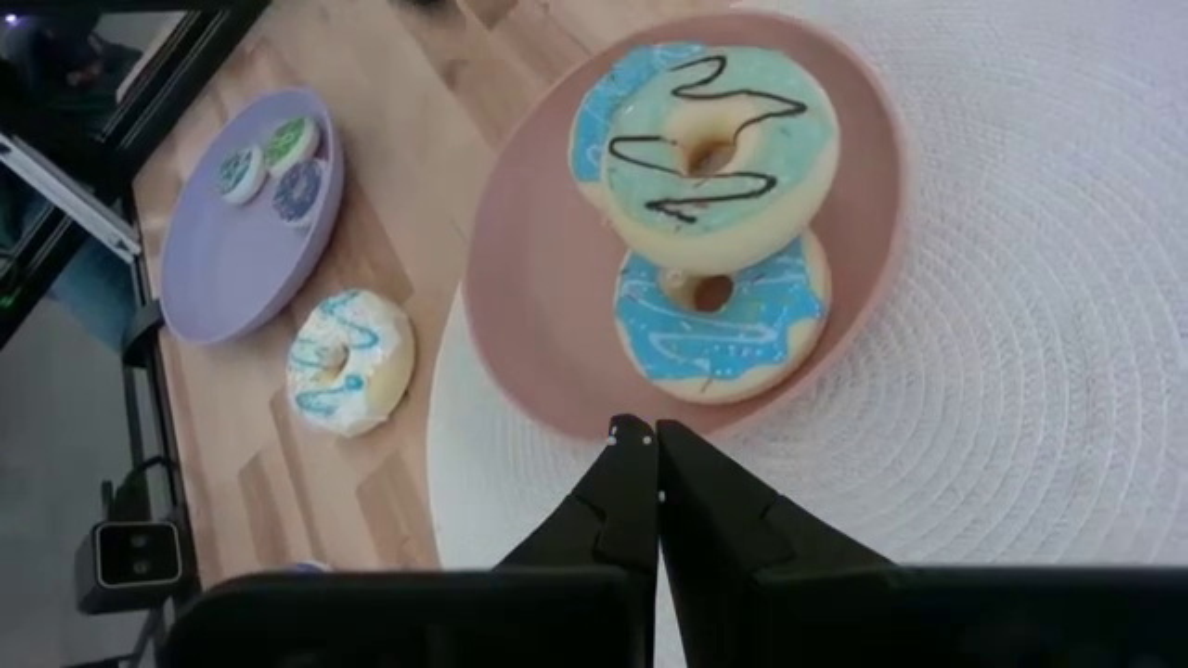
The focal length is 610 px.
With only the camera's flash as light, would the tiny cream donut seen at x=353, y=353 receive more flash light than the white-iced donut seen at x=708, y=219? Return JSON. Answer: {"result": "no"}
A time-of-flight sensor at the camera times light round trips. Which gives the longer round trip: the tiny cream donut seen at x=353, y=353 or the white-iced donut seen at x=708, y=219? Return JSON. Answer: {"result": "the tiny cream donut"}
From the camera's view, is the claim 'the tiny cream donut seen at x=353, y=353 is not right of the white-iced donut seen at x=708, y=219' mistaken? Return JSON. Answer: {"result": "no"}
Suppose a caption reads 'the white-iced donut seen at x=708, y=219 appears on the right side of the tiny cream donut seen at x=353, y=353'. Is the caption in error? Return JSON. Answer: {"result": "no"}
